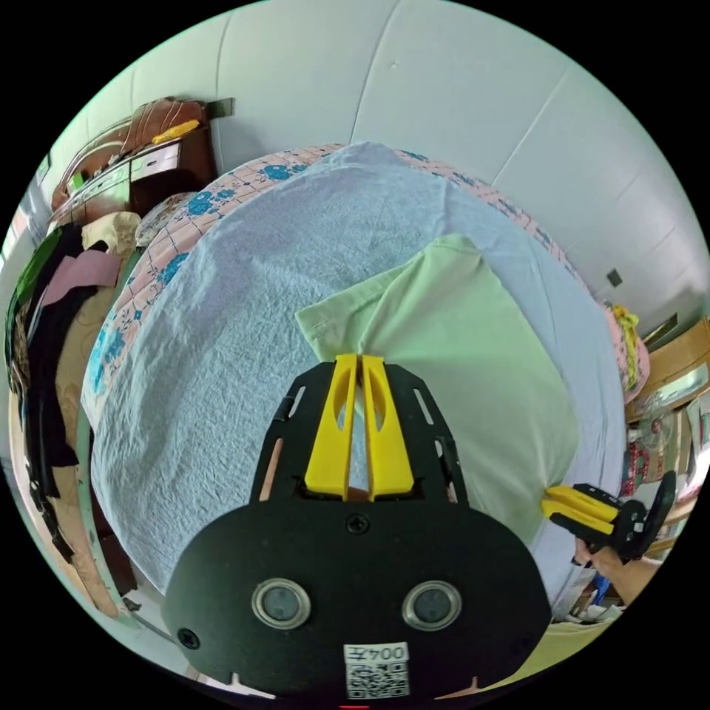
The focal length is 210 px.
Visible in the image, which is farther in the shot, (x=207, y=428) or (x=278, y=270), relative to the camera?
(x=278, y=270)

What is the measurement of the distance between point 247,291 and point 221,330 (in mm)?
50

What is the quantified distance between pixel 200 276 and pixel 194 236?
11.5cm

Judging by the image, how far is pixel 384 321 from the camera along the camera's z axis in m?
0.20

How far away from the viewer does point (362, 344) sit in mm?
183

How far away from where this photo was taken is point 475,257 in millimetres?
259

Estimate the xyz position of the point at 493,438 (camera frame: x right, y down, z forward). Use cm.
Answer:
(14.7, 8.2, 19.0)

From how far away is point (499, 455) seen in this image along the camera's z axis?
185 millimetres

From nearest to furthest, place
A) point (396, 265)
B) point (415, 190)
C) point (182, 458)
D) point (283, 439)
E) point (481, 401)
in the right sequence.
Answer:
1. point (283, 439)
2. point (182, 458)
3. point (481, 401)
4. point (396, 265)
5. point (415, 190)

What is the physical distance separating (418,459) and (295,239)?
27.4 cm

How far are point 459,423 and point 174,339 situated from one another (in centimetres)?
29.5

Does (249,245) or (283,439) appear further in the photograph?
(249,245)

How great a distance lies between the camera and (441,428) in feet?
0.26

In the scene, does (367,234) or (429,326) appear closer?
(429,326)

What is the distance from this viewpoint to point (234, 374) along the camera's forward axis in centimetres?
17.3

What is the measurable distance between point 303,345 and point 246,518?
16.4 centimetres

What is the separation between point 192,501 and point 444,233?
1.641ft

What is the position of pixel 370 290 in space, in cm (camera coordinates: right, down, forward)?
(1.2, -7.4, 20.6)

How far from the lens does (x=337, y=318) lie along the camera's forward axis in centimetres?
18.6

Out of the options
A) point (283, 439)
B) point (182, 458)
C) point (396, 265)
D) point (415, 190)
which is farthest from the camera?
point (415, 190)

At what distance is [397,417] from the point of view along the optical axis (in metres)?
0.08

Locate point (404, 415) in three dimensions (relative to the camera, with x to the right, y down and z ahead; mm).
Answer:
(20, 22, 85)

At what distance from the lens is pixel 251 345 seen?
0.604ft
